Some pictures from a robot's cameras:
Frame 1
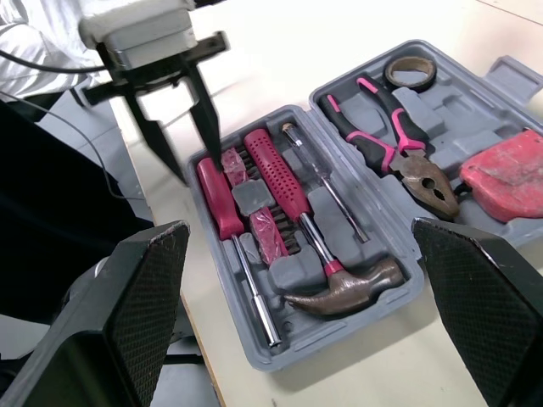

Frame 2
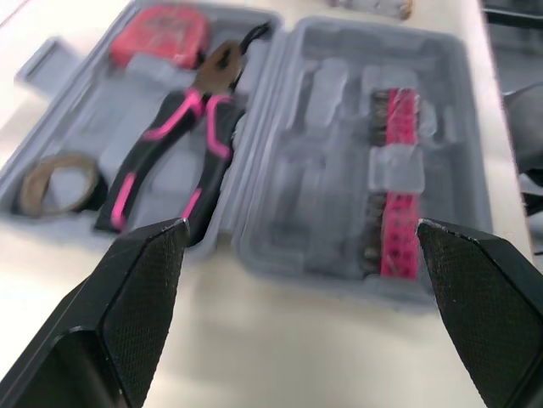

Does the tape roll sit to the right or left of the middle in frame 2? left
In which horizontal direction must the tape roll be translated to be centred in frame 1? left
